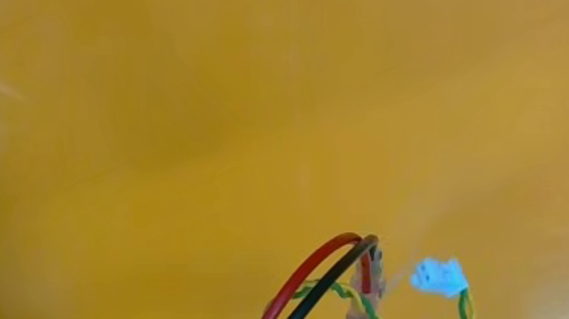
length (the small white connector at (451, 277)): 17 mm
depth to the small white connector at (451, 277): 191 mm
